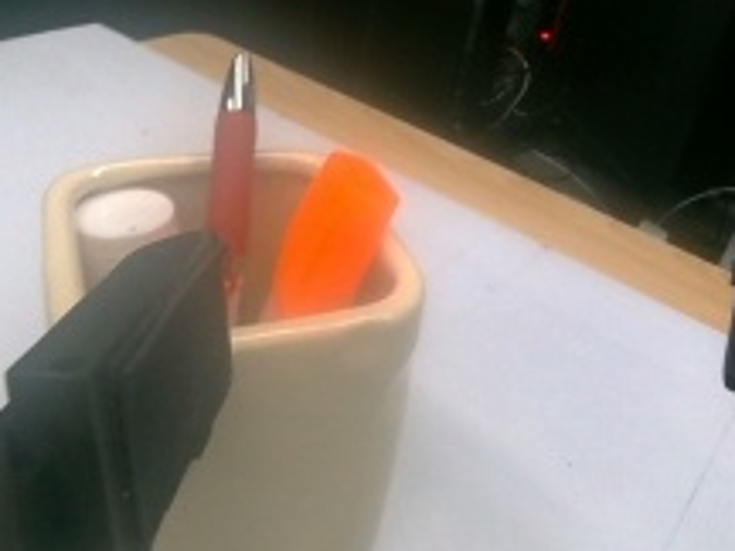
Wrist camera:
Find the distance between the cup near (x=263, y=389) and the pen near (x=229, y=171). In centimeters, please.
6.7 centimeters
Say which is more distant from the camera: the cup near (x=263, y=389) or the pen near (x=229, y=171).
The pen
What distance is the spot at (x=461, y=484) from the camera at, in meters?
0.261 meters
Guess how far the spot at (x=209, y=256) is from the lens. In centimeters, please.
9.5 centimeters
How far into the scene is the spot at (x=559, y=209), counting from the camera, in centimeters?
46.7 centimeters
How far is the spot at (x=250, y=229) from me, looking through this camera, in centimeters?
21.8 centimeters
